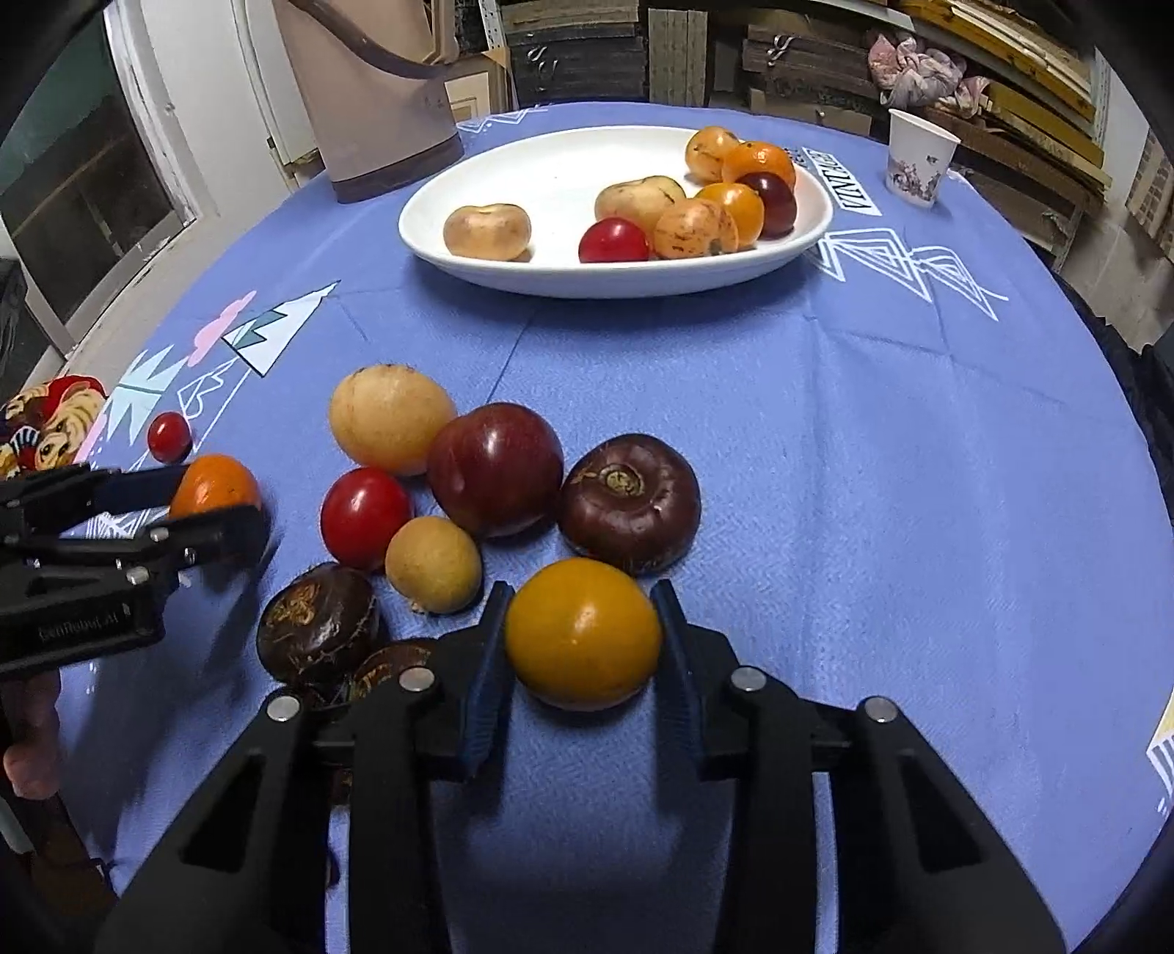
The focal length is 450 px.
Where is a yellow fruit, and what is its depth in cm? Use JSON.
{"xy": [584, 632], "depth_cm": 9.2}
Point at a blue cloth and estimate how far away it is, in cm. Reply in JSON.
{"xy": [881, 441], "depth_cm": 14.7}
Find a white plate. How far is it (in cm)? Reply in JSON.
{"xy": [514, 276], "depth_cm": 16.9}
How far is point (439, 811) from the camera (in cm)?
10.0
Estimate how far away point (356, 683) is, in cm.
10.1
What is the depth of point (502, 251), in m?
0.201
